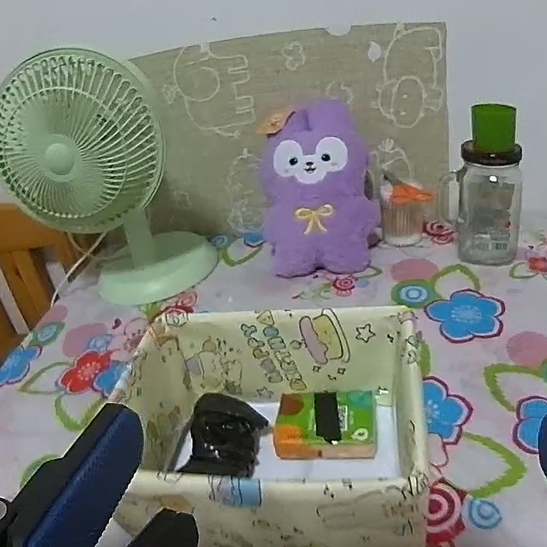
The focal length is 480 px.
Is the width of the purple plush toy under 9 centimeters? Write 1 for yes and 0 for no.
0
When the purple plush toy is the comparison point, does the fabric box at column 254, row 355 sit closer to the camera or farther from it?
closer
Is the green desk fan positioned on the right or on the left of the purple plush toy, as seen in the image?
left
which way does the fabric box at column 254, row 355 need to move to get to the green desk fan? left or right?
left
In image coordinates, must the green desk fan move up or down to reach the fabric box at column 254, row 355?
down
